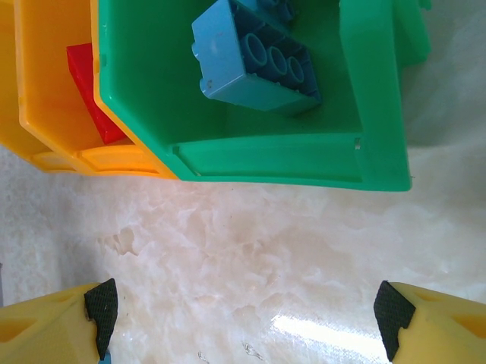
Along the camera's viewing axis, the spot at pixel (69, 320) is 0.071 meters out.
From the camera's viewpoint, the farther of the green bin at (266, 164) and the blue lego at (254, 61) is the green bin.
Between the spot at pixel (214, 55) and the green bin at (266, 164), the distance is 0.049 meters.
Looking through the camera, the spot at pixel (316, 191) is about 0.159 meters away.
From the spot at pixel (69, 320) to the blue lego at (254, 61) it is 0.098 meters.
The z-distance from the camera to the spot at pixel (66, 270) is 0.387 meters.
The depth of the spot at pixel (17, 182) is 0.505 meters.
